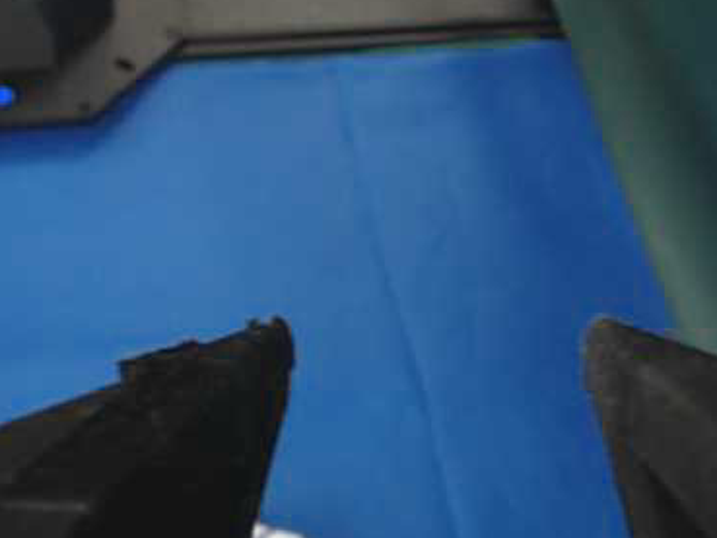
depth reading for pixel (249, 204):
60 cm.
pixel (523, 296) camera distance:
60 cm.
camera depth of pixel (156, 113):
62 cm.
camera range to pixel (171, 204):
59 cm.
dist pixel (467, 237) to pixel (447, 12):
14 cm.
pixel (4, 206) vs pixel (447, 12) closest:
Pixel (4, 206).
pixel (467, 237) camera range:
62 cm.
